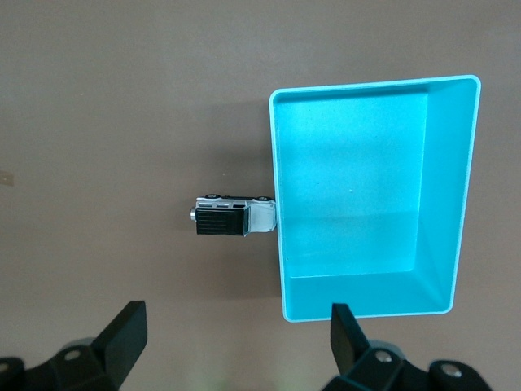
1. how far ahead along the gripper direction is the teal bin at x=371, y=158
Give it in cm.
Still 32.5 cm.
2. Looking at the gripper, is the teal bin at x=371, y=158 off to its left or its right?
Right, that's it.
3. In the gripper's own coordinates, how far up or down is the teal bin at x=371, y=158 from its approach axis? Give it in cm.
Go 8.1 cm up.
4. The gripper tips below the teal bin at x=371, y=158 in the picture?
Yes.
